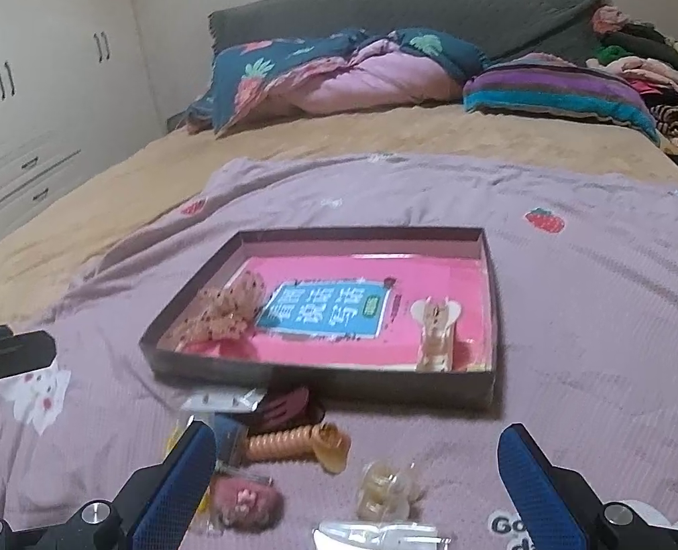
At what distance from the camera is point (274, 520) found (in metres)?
0.226

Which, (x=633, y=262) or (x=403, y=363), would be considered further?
(x=633, y=262)

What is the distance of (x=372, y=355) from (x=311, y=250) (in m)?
0.199

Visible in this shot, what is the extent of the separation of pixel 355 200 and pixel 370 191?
0.042 meters

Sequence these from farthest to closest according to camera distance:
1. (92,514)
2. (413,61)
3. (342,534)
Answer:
(413,61), (342,534), (92,514)

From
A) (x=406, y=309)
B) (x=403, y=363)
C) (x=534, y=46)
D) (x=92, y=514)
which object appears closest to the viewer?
(x=92, y=514)

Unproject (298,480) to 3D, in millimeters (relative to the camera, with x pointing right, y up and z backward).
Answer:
(-29, -137, -250)

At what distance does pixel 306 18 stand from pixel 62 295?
6.621ft

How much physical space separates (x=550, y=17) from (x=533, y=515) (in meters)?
2.197

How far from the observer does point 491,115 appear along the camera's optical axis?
3.672ft

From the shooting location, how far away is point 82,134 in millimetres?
2124

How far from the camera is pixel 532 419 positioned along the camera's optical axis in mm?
255

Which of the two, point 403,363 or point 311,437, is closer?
point 311,437

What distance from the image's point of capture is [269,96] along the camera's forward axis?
1.344m

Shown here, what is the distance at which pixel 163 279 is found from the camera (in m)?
0.515

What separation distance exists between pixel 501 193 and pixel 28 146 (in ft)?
7.929

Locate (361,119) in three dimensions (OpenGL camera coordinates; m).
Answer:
(0.068, 0.493, -1.237)

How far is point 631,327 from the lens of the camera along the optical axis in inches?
12.12

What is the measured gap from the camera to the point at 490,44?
1.702 metres

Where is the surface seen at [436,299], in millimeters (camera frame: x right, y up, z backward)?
(95, -23, -395)

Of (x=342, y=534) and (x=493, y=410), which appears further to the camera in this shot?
(x=493, y=410)

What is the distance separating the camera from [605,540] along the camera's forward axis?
5.6cm

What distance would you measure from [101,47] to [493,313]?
294.1 centimetres
